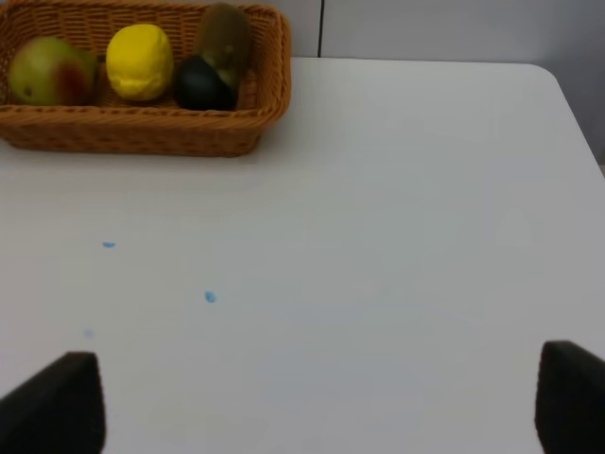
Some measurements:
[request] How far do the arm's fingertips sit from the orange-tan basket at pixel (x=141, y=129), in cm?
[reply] Roughly 42.7 cm.
